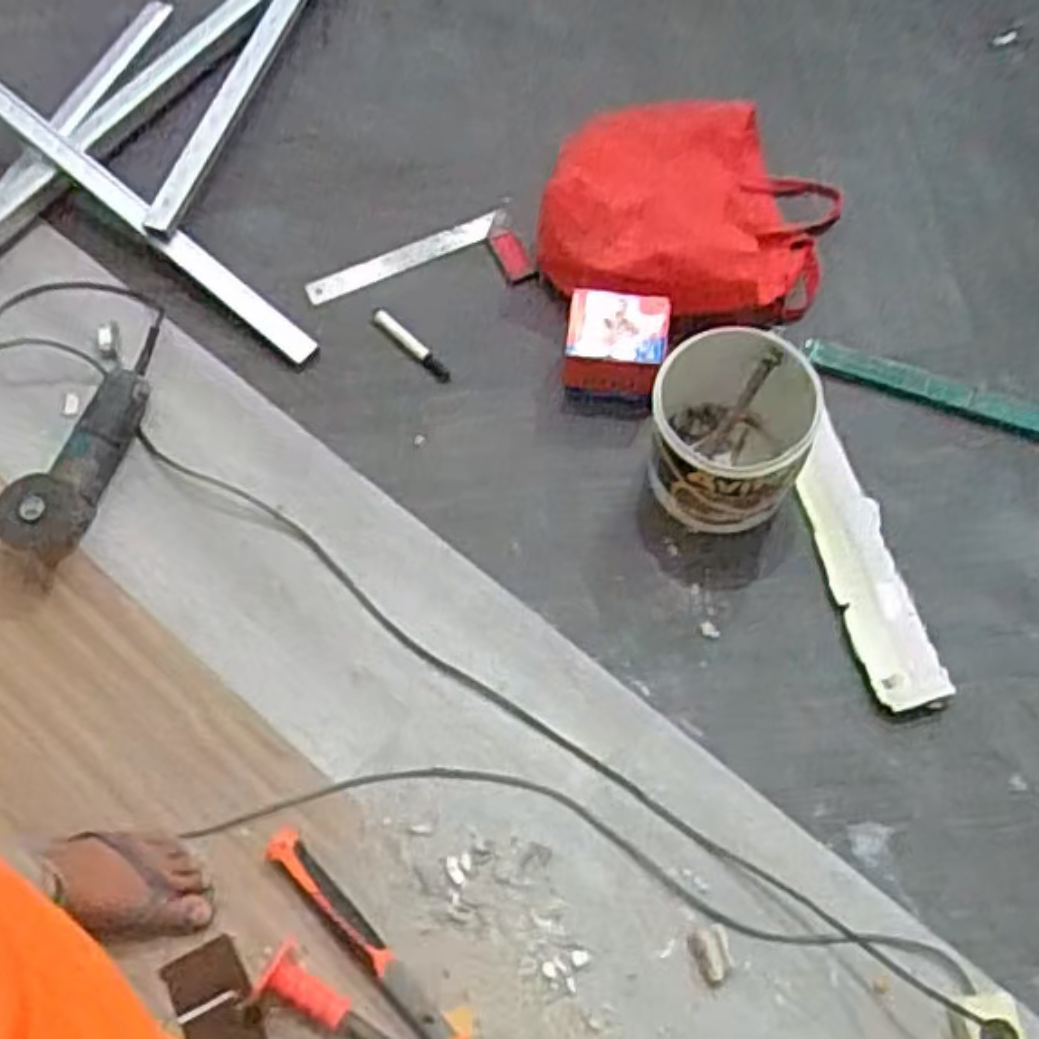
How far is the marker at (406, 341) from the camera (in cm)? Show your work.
Edge pixels: (374, 311), (450, 380)
Physical span parallel to the image plane ~ 13.8 cm
Span in the image = sqrt((450 - 374)**2 + (380 - 311)**2) = 103 px
Focal length ~ 1060 px
Distance from the camera = focal length * physical span / span in the image = 1060 * 13.8 / 103 = 142.0 cm
